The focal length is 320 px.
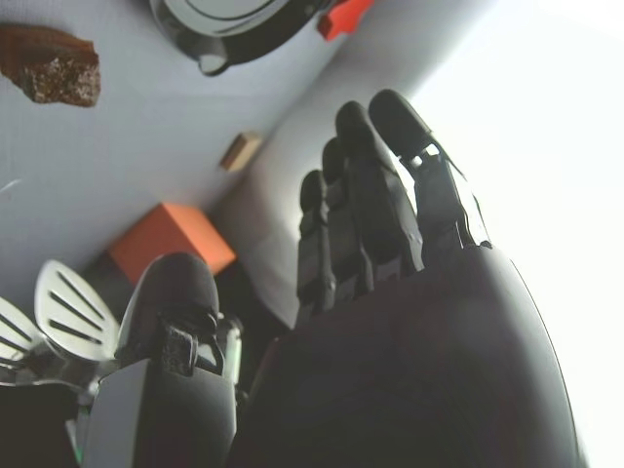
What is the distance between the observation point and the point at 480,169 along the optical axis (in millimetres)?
426

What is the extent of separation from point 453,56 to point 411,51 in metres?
0.050

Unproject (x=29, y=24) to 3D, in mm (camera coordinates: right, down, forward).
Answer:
(-155, -115, 157)

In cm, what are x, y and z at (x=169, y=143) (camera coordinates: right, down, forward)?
(-16.8, -10.8, 32.7)

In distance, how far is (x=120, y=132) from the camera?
268 millimetres

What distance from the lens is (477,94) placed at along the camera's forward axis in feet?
1.278

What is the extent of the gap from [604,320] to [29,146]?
665 millimetres

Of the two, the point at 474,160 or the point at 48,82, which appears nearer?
the point at 48,82

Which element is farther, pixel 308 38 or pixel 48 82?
pixel 308 38

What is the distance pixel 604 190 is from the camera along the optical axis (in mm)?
386

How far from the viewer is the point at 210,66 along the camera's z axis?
0.797 feet

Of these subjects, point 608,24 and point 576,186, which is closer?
point 608,24

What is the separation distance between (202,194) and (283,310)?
28.7 cm

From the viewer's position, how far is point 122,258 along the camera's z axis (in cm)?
43.3

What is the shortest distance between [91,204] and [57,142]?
0.347 ft

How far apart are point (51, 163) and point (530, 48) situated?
477 millimetres

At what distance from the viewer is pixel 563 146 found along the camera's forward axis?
0.383m

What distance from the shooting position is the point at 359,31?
0.389 metres

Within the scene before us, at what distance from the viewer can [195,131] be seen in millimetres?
341

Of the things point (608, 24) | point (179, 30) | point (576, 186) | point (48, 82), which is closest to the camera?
point (48, 82)

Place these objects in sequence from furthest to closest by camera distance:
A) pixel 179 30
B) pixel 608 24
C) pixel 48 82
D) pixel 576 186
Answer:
pixel 576 186
pixel 608 24
pixel 179 30
pixel 48 82

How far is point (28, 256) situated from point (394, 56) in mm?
464

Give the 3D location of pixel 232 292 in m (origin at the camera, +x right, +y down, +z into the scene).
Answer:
(-0.202, 0.086, 0.640)
